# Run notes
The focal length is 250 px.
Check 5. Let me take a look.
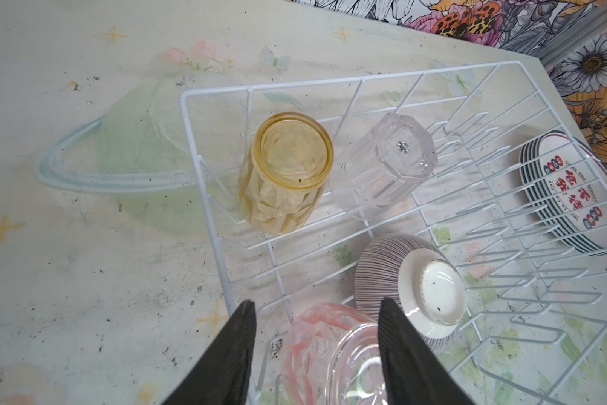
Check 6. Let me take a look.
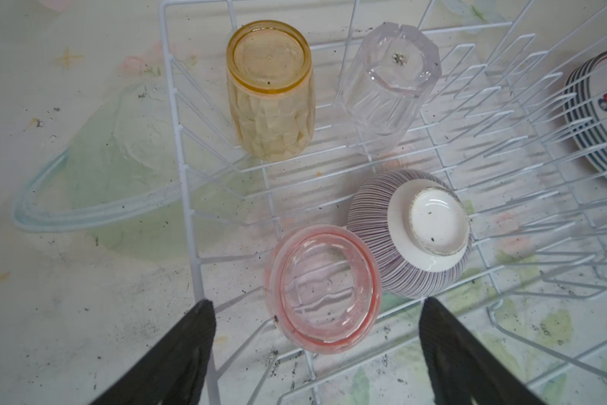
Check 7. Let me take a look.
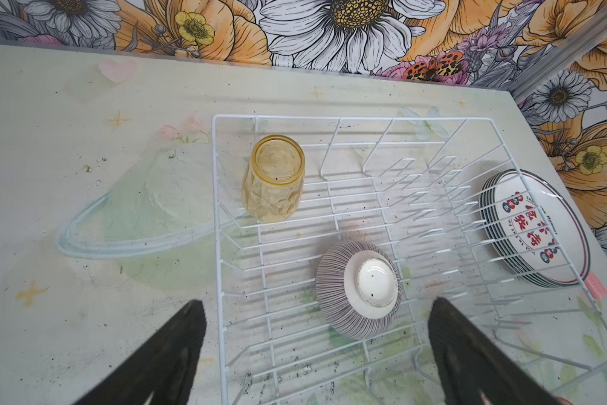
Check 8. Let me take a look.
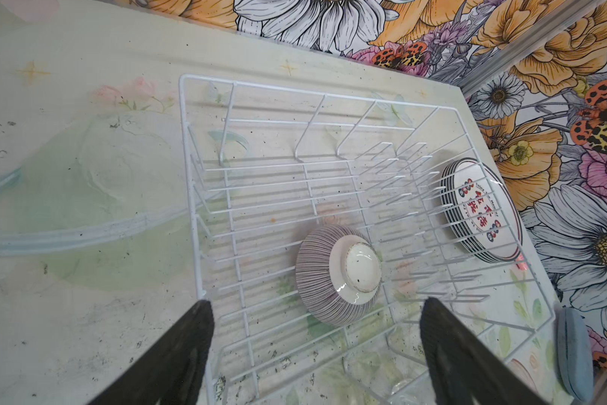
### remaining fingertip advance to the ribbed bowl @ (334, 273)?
136 mm

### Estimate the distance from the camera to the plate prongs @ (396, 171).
493 mm

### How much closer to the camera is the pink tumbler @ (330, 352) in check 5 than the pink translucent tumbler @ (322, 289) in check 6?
92 mm

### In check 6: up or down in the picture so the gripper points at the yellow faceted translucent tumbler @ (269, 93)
Up

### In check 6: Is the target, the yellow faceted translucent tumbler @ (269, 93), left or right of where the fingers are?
Left

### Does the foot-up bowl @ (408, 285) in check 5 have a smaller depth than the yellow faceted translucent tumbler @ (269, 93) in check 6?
No

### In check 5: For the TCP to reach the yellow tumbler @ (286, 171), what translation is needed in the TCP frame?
21 mm left, 5 mm up, 103 mm forward

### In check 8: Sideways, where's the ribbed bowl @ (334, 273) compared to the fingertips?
19 mm right

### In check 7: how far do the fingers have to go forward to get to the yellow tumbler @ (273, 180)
181 mm

